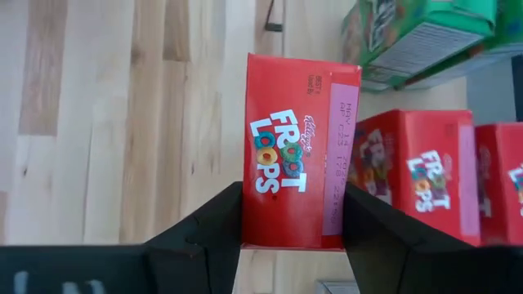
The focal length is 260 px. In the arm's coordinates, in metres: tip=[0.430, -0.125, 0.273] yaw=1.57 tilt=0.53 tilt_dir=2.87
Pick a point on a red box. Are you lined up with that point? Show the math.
Red box: pixel (302, 91)
Spot straight below the gripper: (288, 194)
Error right in the picture ~ -0.001 m
Error up in the picture ~ 0.036 m
Picture right, in the arm's axes = (cos(yaw), sin(yaw)) = (cos(1.57), sin(1.57)) = (0.001, 1.000)
Picture up, in the arm's axes = (-sin(yaw), cos(yaw)) = (-1.000, 0.001)
Move = error right * picture right + error up * picture up = -0.001 * (0.001, 1.000) + 0.036 * (-1.000, 0.001) = (-0.036, -0.001) m
New position = tip + move = (0.430, -0.125) + (-0.036, -0.001) = (0.394, -0.126) m
Length of the move = sqrt((-0.036)**2 + (-0.001)**2) = 0.036 m
Lined up (within 0.02 m)? 0.036 >= 0.02, so no
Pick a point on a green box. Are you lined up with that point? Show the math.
Green box: pixel (500, 47)
Spot straight below the gripper: (288, 194)
Error right in the picture ~ 0.140 m
Error up in the picture ~ 0.089 m
Picture right, in the arm's axes = (cos(yaw), sin(yaw)) = (cos(1.57), sin(1.57)) = (0.001, 1.000)
Picture up, in the arm's axes = (-sin(yaw), cos(yaw)) = (-1.000, 0.001)
Move = error right * picture right + error up * picture up = 0.140 * (0.001, 1.000) + 0.089 * (-1.000, 0.001) = (-0.089, 0.140) m
New position = tip + move = (0.430, -0.125) + (-0.089, 0.140) = (0.341, 0.015) m
Length of the move = sqrt((-0.089)**2 + 0.140**2) = 0.166 m
Lined up (within 0.02 m)? 0.166 >= 0.02, so no
